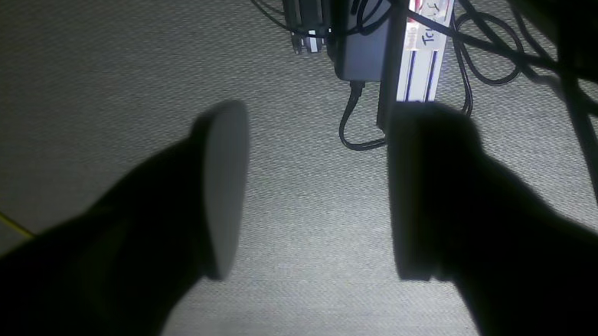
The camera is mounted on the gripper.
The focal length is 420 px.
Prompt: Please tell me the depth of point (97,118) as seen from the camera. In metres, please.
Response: Its depth is about 0.748 m.

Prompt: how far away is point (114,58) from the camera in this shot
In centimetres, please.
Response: Roughly 67.2 cm from the viewpoint.

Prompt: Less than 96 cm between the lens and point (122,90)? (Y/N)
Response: Y

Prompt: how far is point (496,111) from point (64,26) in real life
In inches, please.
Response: It's about 27.4 in.

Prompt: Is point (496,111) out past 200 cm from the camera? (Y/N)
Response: N

